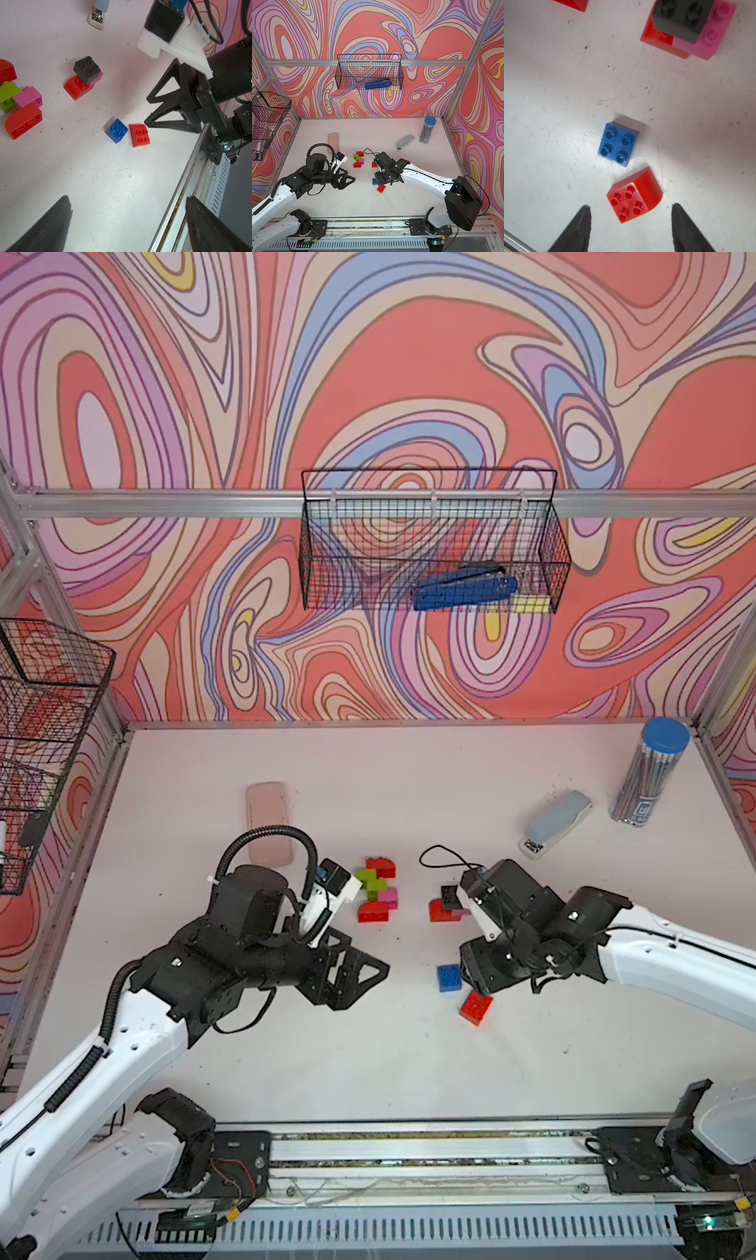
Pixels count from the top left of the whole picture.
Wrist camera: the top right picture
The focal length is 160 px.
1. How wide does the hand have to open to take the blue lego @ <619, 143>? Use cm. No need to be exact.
3 cm
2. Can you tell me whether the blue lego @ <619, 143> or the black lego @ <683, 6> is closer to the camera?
It's the black lego.
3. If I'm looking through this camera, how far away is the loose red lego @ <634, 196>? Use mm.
About 158 mm.
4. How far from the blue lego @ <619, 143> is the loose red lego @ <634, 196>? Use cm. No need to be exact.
roughly 5 cm
